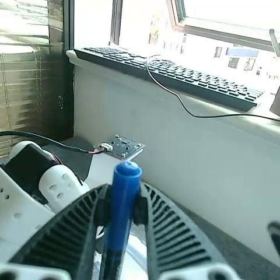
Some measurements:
- How much farther from the viewer is point (262, 209) than the blue pen @ (123, 178)? Reply in plain English.
- The front-to-back separation from the blue pen @ (123, 178) back to point (262, 209) is 0.390 m.
- How much farther from the viewer is point (110, 121) than point (45, 254)? Reply in plain English.
- The front-to-back separation from point (45, 254) back to point (110, 121) is 0.642 m.
- How much farther from the viewer is point (54, 130) than point (113, 91)? Reply in plain English.
- The front-to-back separation from point (113, 91) back to point (54, 130) is 0.165 m.
- How much farther from the viewer is point (146, 18) than point (278, 39)? Reply in plain English.
- The front-to-back separation from point (278, 39) back to point (146, 18) is 0.195 m.
- Could you tell me how far apart the blue pen @ (123, 178) and point (113, 91) really are? Reply in plain English.
- The distance from the blue pen @ (123, 178) to point (113, 91) is 0.580 m.
- Report the point-to-point distance between point (146, 18) and point (278, 39). Reply in plain English.
- The distance from point (146, 18) to point (278, 39) is 0.451 m.
